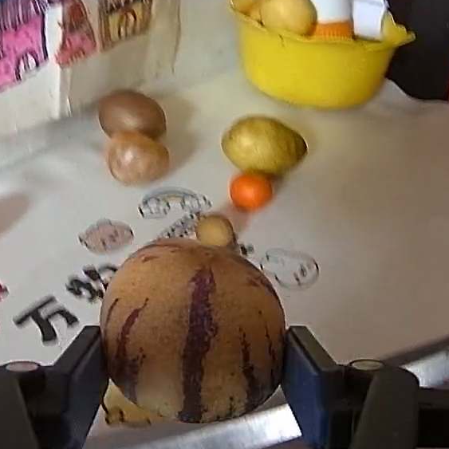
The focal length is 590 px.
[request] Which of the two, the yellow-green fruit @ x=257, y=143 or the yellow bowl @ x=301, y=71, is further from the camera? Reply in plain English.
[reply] Of the yellow-green fruit @ x=257, y=143 and the yellow bowl @ x=301, y=71, the one sitting further away is the yellow bowl.
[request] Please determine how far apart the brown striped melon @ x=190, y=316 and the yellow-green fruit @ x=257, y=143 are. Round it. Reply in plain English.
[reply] Measured point to point, the brown striped melon @ x=190, y=316 and the yellow-green fruit @ x=257, y=143 are 37 centimetres apart.
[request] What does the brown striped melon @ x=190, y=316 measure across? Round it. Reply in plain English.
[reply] The real-world width of the brown striped melon @ x=190, y=316 is close to 4 centimetres.
